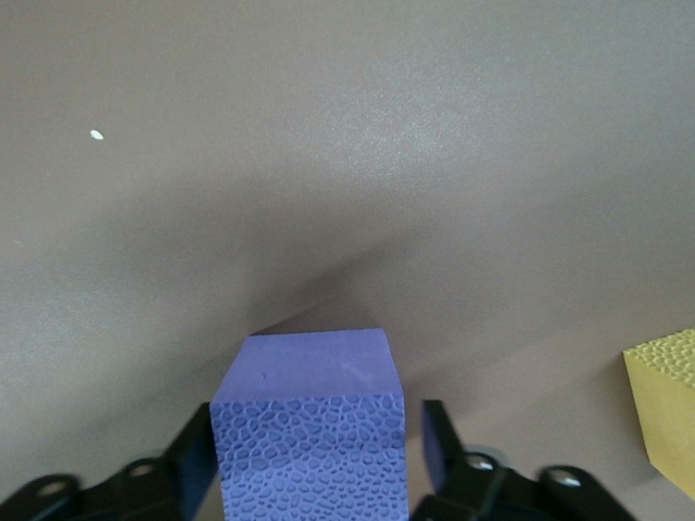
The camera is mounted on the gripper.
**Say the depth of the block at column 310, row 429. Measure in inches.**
5in

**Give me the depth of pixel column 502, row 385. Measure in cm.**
19cm

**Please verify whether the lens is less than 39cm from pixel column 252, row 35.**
Yep

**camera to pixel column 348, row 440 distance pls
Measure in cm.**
13cm

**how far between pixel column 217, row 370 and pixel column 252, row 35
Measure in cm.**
14cm

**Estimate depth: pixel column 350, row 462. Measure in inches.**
5in

